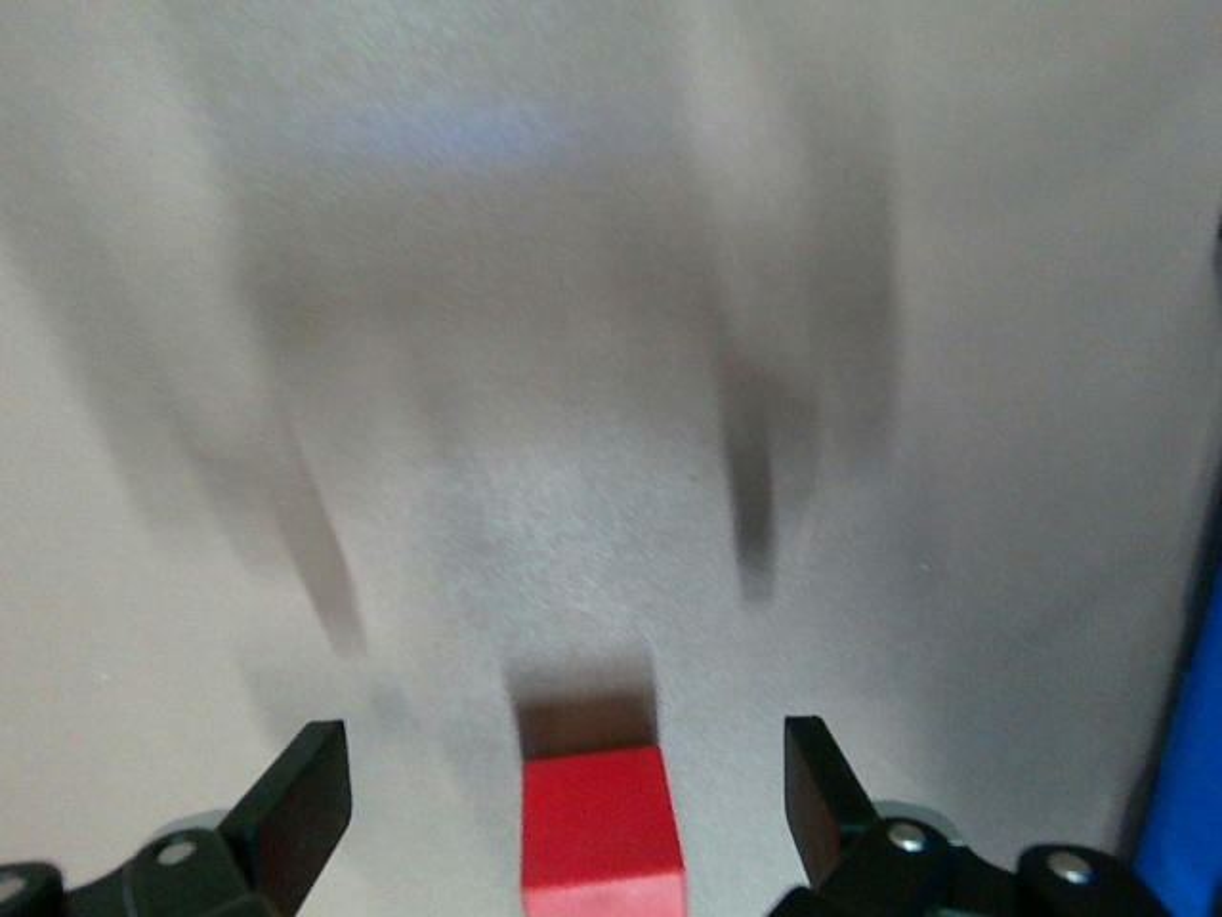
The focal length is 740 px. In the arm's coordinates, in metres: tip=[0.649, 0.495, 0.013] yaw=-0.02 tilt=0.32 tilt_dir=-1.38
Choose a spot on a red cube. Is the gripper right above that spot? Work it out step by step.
Red cube: pixel (600, 820)
Going straight down, the gripper lands at: (564, 685)
Gap right in the picture ~ 0.006 m
Gap up in the picture ~ -0.017 m
Picture right, in the arm's axes = (cos(yaw), sin(yaw)) = (cos(-0.02), sin(-0.02)) = (1.000, -0.020)
Picture up, in the arm's axes = (-sin(yaw), cos(yaw)) = (0.020, 1.000)
Move = gap right * picture right + gap up * picture up = 0.006 * (1.000, -0.020) + (-0.017) * (0.020, 1.000) = (0.006, -0.017) m
New position = tip + move = (0.649, 0.495) + (0.006, -0.017) = (0.655, 0.478) m
Length of the move = sqrt(0.006**2 + (-0.017)**2) = 0.018 m
Lined up (within 0.02 m)? 0.018 < 0.02, so yes
